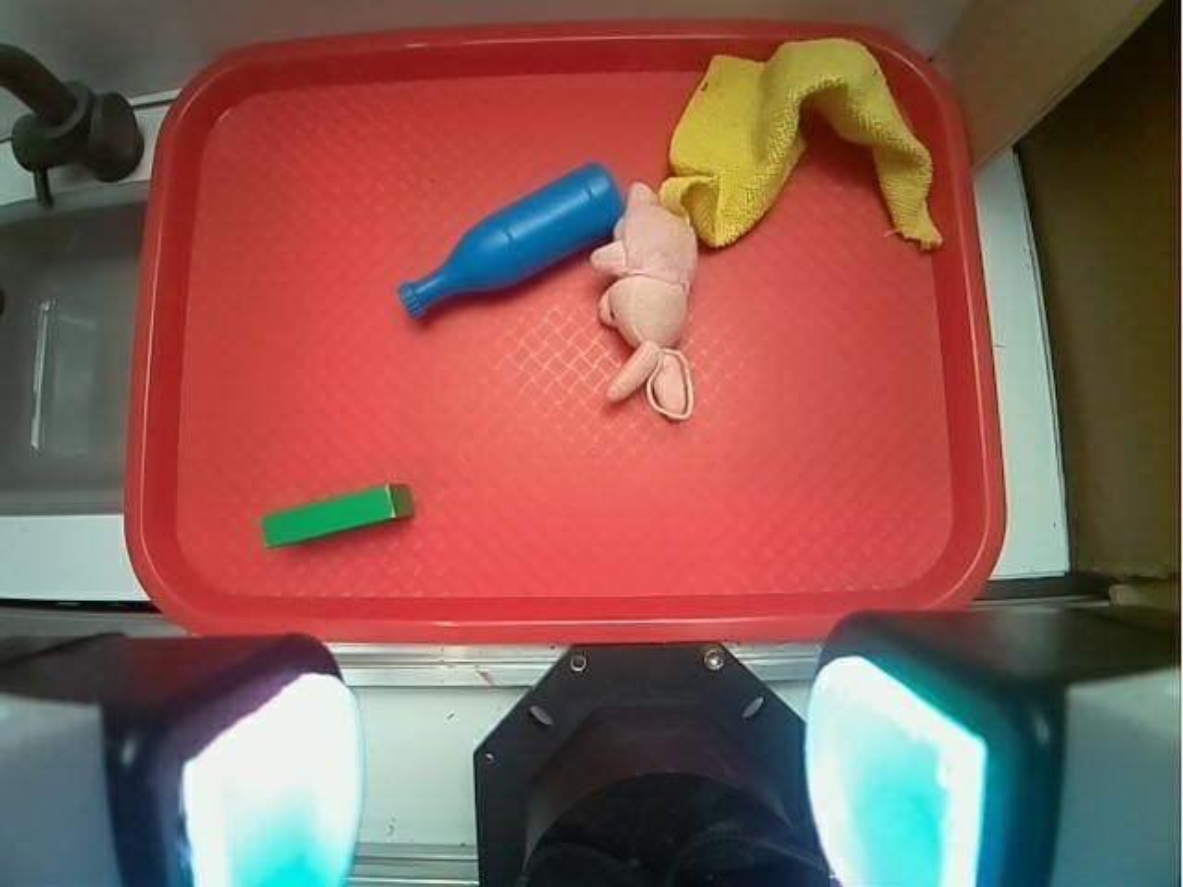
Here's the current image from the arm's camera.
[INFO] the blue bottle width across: 3.1 centimetres.
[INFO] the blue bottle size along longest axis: 11.1 centimetres.
